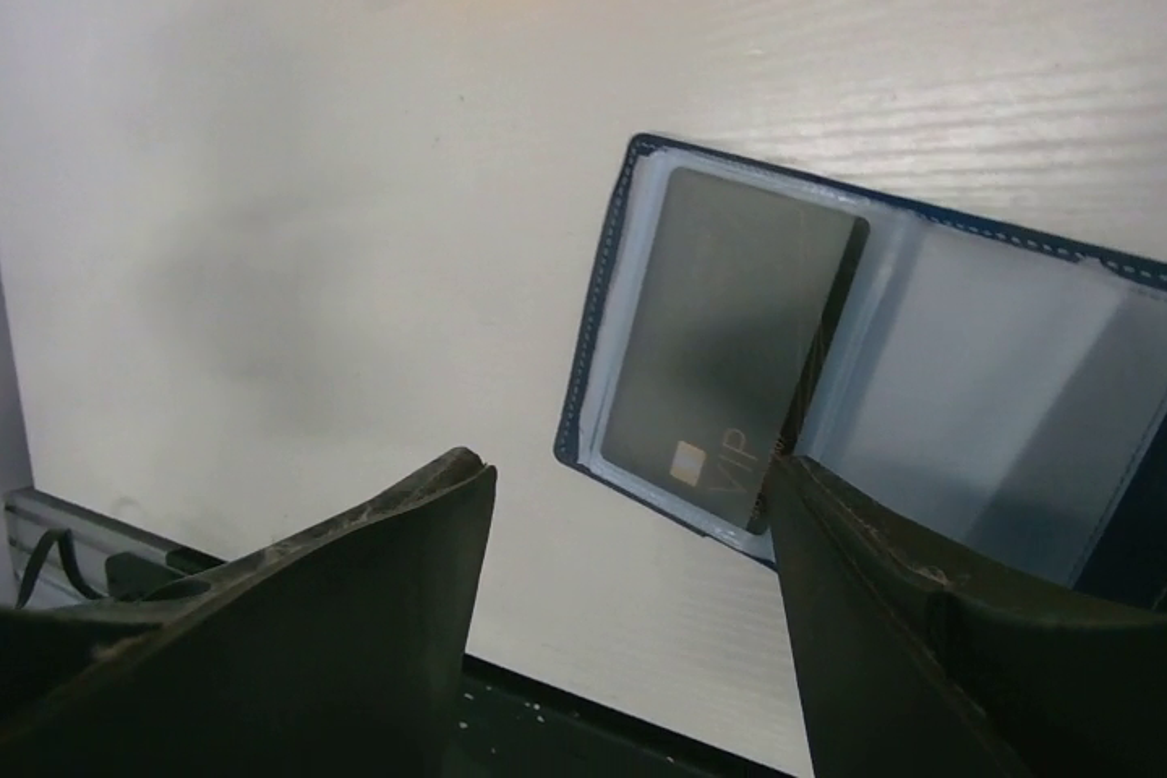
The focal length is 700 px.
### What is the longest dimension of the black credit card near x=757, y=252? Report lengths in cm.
8.7 cm

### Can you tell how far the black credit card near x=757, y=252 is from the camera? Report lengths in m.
0.179 m

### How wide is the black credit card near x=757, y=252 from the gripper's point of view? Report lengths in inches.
2.1 in

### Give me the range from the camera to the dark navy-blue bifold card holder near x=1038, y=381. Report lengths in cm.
15.1 cm

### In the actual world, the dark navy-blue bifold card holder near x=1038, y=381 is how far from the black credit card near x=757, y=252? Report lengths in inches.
2.8 in

